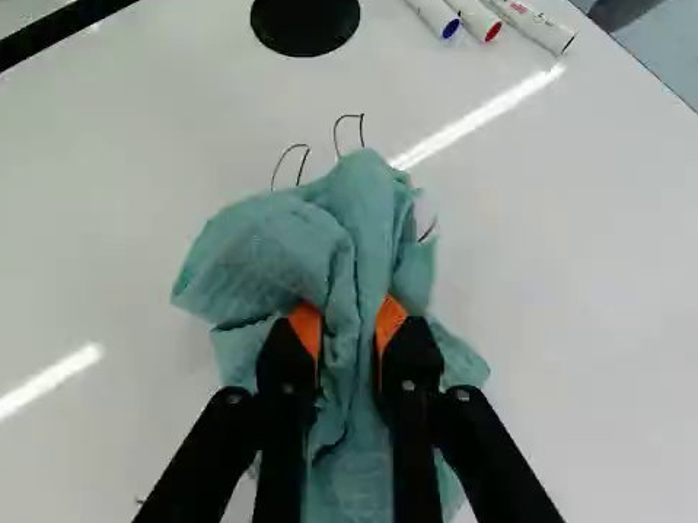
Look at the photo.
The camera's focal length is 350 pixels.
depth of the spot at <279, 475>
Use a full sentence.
Seen from the camera, the spot at <279, 475> lies at a depth of 3.9 in.

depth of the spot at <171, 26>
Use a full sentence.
Seen from the camera, the spot at <171, 26> lies at a depth of 10.8 in.

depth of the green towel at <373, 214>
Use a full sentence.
Seen from the camera, the green towel at <373, 214> lies at a depth of 6.1 in.

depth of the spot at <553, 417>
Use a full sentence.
Seen from the camera, the spot at <553, 417> lies at a depth of 8.1 in.

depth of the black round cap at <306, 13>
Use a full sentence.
Seen from the camera, the black round cap at <306, 13> lies at a depth of 10.8 in.

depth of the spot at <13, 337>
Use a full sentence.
Seen from the camera, the spot at <13, 337> lies at a depth of 8.4 in.

